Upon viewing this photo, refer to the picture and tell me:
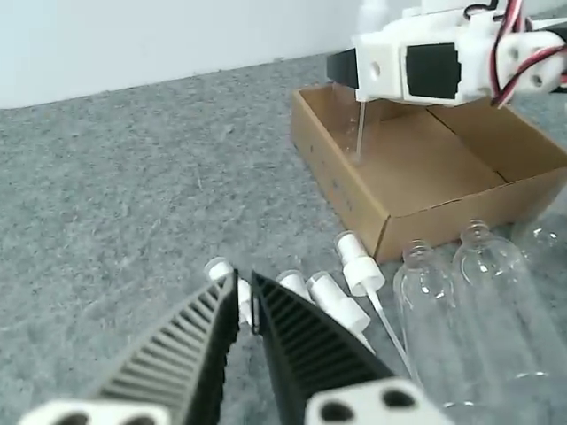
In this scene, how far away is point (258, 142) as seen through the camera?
0.410 meters

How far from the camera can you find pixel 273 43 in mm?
539

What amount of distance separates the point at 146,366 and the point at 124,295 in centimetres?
20.5

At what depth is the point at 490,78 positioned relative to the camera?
19.7 centimetres

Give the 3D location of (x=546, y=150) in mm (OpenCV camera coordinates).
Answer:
(212, -52, 322)

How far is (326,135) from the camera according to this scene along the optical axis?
0.325m

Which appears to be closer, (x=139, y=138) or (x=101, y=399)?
(x=101, y=399)

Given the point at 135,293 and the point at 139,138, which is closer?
the point at 135,293

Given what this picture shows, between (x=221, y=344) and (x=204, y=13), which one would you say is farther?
(x=204, y=13)

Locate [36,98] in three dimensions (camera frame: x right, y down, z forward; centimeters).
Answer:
(-28.7, -13.7, 46.8)

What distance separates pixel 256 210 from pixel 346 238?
8.5 centimetres

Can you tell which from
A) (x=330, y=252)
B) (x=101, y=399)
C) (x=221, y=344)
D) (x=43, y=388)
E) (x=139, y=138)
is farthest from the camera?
(x=139, y=138)

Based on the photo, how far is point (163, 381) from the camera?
0.083 metres

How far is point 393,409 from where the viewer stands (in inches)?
2.85

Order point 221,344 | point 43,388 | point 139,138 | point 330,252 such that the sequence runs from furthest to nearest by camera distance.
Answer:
point 139,138, point 330,252, point 43,388, point 221,344

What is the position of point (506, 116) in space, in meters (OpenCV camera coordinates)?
(0.198, -0.088, 0.355)

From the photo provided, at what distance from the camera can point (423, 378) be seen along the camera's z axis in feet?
0.766

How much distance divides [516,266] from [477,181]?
0.405 ft

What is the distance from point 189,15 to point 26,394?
42.3 centimetres

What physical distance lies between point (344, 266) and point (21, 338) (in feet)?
0.711

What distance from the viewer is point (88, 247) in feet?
1.008

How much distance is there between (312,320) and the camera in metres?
0.107

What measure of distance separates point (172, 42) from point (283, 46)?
0.148 meters
